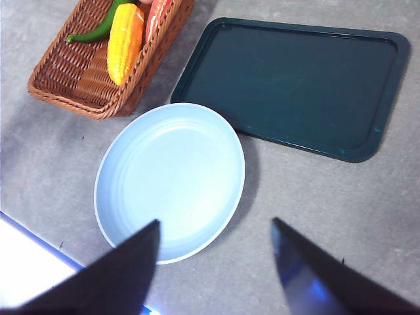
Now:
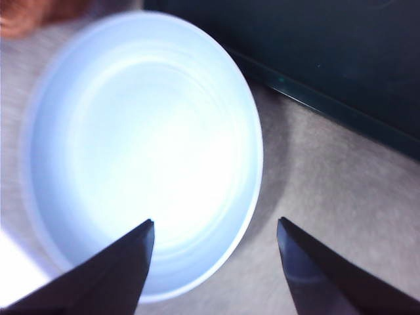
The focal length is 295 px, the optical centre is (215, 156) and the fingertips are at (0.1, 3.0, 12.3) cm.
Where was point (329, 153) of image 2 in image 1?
[279, 159]
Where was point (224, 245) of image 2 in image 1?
[222, 222]
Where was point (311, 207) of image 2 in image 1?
[275, 189]
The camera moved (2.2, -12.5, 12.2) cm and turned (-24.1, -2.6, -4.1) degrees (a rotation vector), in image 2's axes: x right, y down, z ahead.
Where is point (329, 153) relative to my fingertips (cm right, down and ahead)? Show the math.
Same point in image 1: (279, 159)
Lens distortion: small
Without the rotation = (279, 159) rotated by (24.1, 2.6, 4.1) degrees = (304, 33)
Shift in y = 33 − 153 = -120 px
Pixels from centre = 33 − 156 = -123 px
Depth = (focal length × move down − pixels from centre × move ahead) / shift = (295 × (-12.5) − (-123) × 12.2) / (-120) = (-3687.5 − (-1500.6)) / (-120) = -2186.9 / (-120) = 18.2 cm
Right of the camera = (x − centre x) × depth / focal length = (329 − 215) × 18.2 / 295 = 7.0 cm
Down from the camera = (y − centre y) × depth / focal length = (153 − 156) × 18.2 / 295 = -0.2 cm
Offset = (right, down, depth) − fingertips = (7.0, -0.2, 18.2) − (0.1, 3.0, 12.3) = (6.9, -3.2, 5.9) cm
Between the fingers? no
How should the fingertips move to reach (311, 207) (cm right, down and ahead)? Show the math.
Same point in image 1: (275, 189)
Lens distortion: small
Without the rotation = (275, 189) rotated by (24.1, 2.6, 4.1) degrees = (294, 67)
Shift in y = 67 − 207 = -140 px
Pixels from centre = 67 − 156 = -89 px
Depth = (focal length × move down − pixels from centre × move ahead) / shift = (295 × (-12.5) − (-89) × 12.2) / (-140) = (-3687.5 − (-1085.8)) / (-140) = -2601.7 / (-140) = 18.6 cm
Right of the camera = (x − centre x) × depth / focal length = (311 − 215) × 18.6 / 295 = 6.1 cm
Down from the camera = (y − centre y) × depth / focal length = (207 − 156) × 18.6 / 295 = 3.2 cm
Offset = (right, down, depth) − fingertips = (6.1, 3.2, 18.6) − (0.1, 3.0, 12.3) = (6.0, 0.2, 6.3) cm
Between the fingers? no
